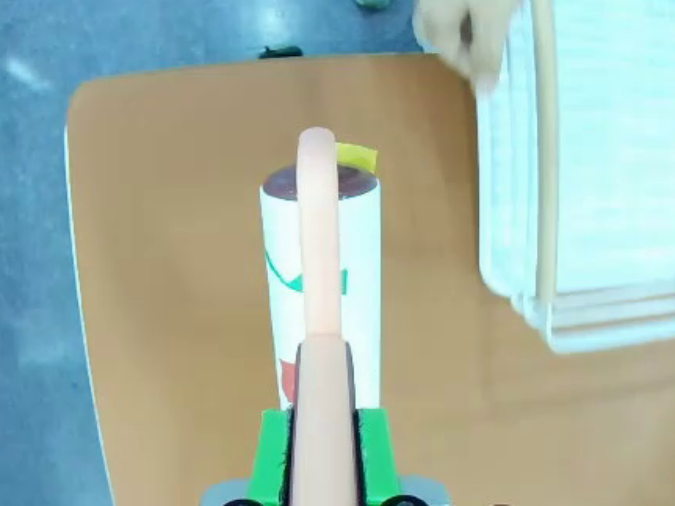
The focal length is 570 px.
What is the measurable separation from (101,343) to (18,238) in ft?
3.06

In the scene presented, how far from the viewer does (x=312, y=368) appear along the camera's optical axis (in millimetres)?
139

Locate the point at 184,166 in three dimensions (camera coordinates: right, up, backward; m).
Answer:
(-0.129, 0.074, -0.467)

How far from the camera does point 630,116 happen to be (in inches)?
18.96

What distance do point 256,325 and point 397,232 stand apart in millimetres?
144

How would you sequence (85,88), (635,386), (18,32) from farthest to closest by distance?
(18,32), (635,386), (85,88)

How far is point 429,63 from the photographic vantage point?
48.4 centimetres

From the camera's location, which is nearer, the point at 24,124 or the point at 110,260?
the point at 110,260

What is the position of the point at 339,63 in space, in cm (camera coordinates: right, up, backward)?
(0.2, 16.5, -47.5)

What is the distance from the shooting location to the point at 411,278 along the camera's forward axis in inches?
19.26

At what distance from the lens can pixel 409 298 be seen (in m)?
0.49

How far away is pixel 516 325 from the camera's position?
1.640 feet

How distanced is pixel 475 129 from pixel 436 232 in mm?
100

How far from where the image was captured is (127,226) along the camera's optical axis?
464 millimetres

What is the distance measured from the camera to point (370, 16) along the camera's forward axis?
125.9 centimetres

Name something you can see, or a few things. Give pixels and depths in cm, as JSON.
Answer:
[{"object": "lint roller", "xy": [320, 276], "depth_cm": 14.6}]

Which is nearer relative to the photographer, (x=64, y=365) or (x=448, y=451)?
(x=448, y=451)

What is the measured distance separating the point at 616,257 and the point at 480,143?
187 millimetres
